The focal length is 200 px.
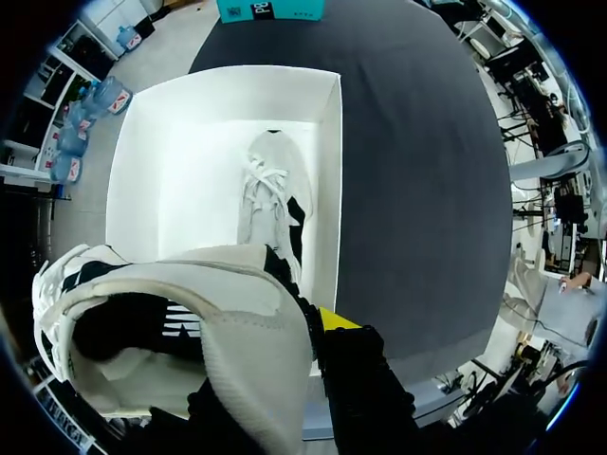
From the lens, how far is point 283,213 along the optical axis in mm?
243

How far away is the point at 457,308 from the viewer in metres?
0.371

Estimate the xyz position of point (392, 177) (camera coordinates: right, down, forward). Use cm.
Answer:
(17.1, -10.4, 34.3)

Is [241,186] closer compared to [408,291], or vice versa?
[241,186]

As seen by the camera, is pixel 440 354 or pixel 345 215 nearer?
pixel 345 215

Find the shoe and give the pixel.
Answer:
(190,321)

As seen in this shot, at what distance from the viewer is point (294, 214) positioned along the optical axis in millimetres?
269

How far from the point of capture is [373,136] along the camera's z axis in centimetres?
33.8

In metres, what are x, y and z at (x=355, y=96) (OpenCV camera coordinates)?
(0.109, -0.280, 0.332)

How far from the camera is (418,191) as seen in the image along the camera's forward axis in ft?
1.143

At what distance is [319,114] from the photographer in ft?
0.970

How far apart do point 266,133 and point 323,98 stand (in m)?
0.102

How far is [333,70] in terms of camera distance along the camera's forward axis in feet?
1.073

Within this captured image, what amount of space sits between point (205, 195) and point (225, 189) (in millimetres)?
39

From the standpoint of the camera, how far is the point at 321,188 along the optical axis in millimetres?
301

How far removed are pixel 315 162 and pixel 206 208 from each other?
20.4cm

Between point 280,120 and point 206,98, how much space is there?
14.1cm

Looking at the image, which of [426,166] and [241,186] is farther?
[426,166]
